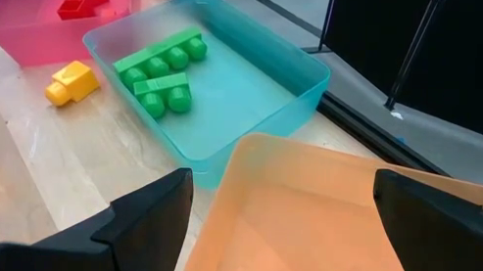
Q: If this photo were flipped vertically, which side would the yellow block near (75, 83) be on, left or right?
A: left
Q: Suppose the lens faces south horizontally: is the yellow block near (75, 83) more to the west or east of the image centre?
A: east
